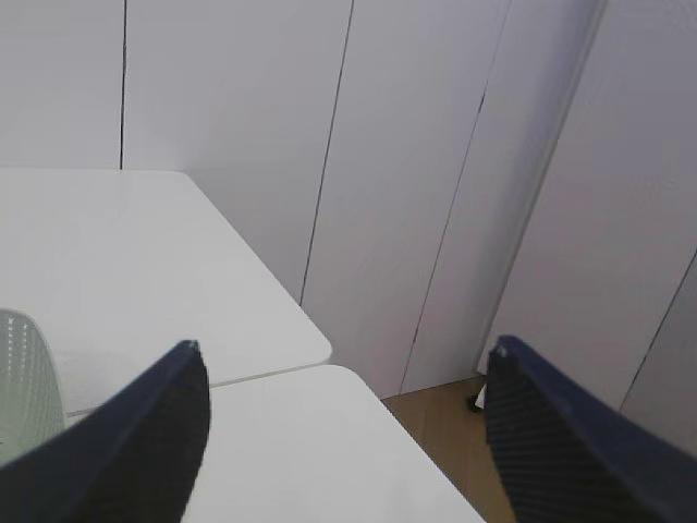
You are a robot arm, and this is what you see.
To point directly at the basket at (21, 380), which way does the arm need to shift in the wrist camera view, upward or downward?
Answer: Down
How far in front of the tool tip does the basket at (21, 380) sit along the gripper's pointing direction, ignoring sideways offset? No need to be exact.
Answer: 21cm
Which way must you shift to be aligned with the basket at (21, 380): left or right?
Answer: Left
